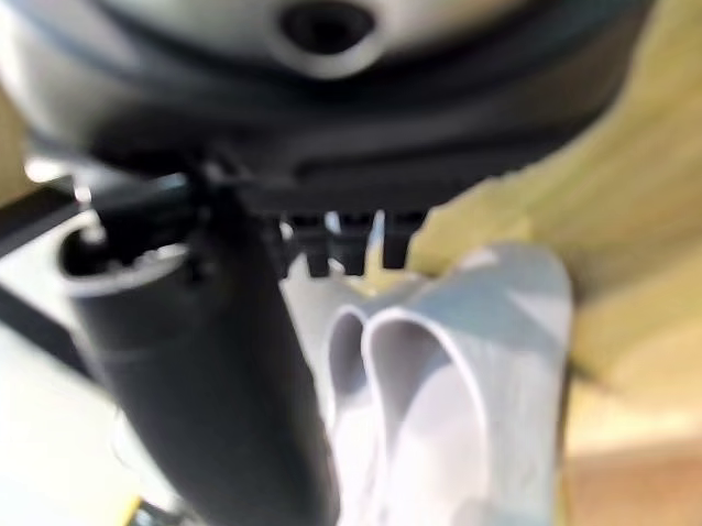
pixel column 190, row 400 distance to camera (m) = 0.063
estimated depth of pixel column 185, row 15 (m) = 0.039
dist pixel column 182, row 501 to pixel column 190, row 400 (m) = 0.035
depth difference (pixel column 182, row 501 farther than pixel column 524, row 80) (m) = 0.032
pixel column 590, row 385 camera range (m) = 0.155
